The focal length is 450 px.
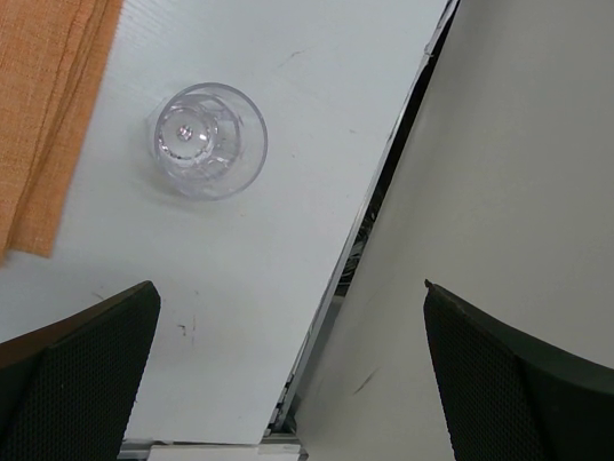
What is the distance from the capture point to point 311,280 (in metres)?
0.51

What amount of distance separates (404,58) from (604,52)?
0.610ft

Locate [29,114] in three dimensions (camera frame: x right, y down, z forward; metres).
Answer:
(-0.199, -0.083, 0.321)

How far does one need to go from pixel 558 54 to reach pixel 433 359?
413 mm

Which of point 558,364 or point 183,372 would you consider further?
point 183,372

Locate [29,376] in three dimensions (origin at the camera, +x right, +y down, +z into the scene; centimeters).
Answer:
(-5.0, 2.7, 8.0)

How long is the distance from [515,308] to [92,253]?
1.239ft

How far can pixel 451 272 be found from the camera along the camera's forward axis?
46.8 cm

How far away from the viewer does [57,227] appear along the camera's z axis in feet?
1.21

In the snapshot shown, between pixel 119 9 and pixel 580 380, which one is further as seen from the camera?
pixel 119 9

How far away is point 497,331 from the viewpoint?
0.10 metres

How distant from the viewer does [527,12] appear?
1.545 feet

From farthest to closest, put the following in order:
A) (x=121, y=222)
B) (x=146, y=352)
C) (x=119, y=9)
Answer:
1. (x=121, y=222)
2. (x=119, y=9)
3. (x=146, y=352)

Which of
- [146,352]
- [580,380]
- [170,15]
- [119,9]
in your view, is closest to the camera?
[580,380]

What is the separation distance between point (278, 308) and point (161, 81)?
25.8 centimetres

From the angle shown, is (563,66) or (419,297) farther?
(419,297)

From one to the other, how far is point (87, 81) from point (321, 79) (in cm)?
21.3

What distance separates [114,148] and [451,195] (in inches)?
13.50

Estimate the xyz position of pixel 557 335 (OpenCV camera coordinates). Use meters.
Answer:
(0.206, 0.087, 0.363)

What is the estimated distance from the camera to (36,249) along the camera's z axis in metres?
0.36

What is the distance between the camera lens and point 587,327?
346 millimetres

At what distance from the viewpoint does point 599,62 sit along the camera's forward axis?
39.4cm

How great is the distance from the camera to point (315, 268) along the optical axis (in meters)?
0.51
